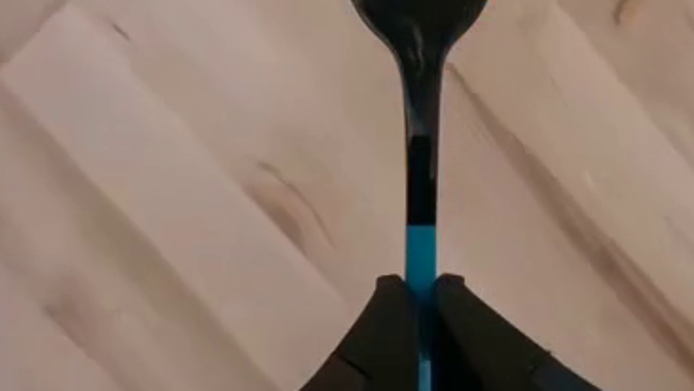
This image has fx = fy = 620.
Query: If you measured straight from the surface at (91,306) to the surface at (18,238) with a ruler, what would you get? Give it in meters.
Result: ~0.039 meters.
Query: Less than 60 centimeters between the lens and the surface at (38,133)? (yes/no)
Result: Yes.
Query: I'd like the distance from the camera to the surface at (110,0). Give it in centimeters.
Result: ~23.3 centimeters.
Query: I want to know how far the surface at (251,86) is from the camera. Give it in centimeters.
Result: ~23.6 centimeters.
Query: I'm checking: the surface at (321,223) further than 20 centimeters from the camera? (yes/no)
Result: Yes.
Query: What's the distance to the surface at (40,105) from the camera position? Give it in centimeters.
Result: ~23.7 centimeters.
